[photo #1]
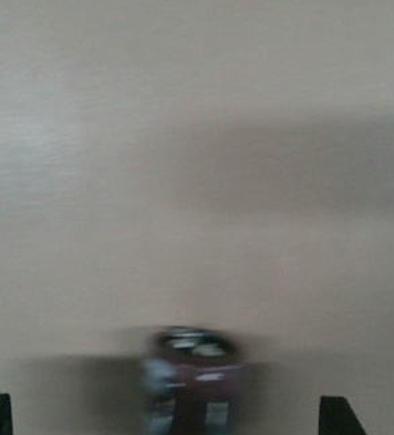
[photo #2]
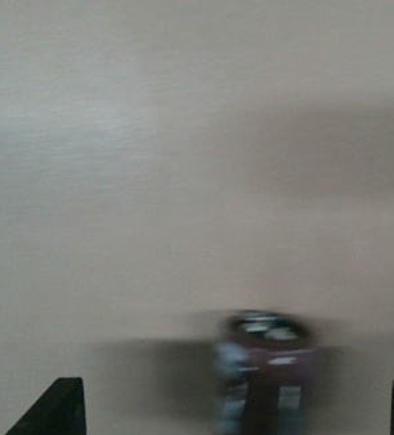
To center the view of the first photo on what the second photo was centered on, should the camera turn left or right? Left
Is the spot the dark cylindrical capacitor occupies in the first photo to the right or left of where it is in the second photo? Left
